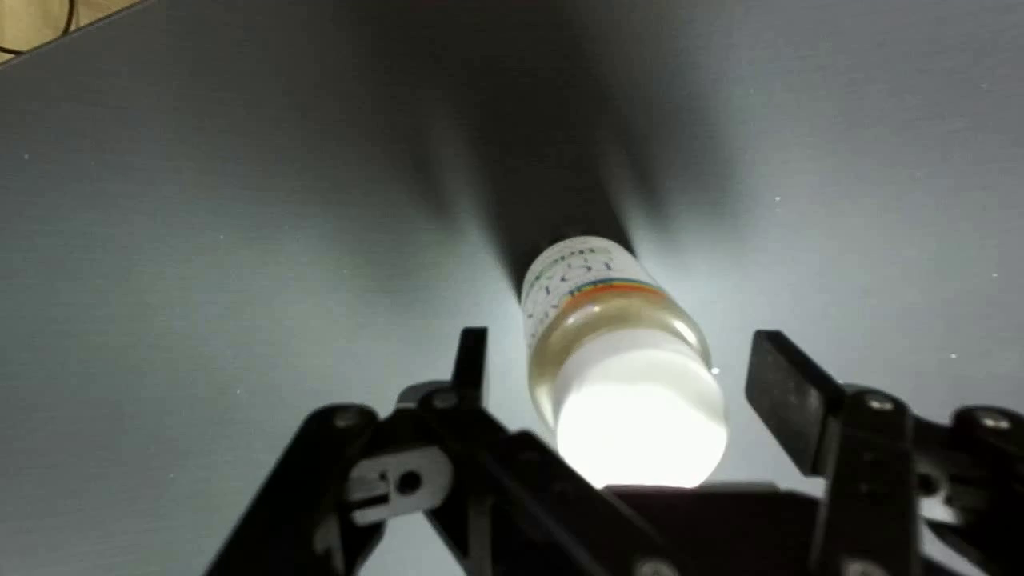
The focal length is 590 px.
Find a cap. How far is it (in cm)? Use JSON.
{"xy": [642, 434], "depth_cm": 14.2}
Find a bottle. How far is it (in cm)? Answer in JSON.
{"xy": [624, 386], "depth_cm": 14.1}
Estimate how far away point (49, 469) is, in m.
0.26
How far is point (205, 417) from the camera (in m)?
0.26
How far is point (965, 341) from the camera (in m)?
0.25
